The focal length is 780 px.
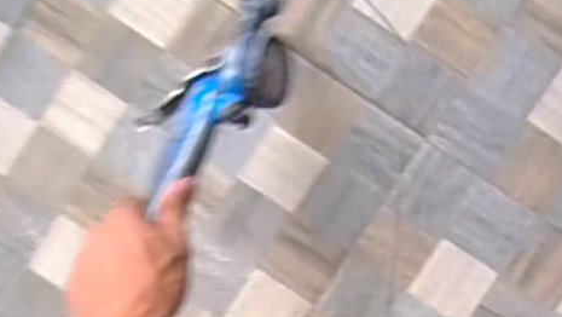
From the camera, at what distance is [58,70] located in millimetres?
788

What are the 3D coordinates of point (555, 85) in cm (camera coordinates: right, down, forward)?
(26.5, -7.1, 74.0)

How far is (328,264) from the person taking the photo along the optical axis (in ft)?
2.56

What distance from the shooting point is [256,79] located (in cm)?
62.6

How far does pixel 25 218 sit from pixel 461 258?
435 millimetres

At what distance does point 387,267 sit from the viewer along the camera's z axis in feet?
2.55

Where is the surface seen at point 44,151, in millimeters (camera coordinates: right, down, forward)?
(-237, -7, 795)

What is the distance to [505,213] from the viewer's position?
75.7 centimetres

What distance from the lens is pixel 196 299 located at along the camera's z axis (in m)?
0.80

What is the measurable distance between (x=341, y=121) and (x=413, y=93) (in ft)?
0.25

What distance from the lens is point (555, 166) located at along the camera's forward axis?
745 mm

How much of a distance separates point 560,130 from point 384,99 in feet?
0.56

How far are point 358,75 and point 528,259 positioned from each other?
248 millimetres

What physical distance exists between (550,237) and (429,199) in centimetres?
12.4

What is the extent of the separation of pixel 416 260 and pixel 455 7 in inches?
9.92

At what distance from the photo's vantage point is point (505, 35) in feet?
2.42

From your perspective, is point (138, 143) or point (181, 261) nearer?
point (181, 261)

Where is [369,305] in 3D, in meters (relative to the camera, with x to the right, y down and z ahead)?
(0.089, 0.147, 0.783)

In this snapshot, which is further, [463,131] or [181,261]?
[463,131]

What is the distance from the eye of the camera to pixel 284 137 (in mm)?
769

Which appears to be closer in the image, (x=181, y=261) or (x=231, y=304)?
(x=181, y=261)
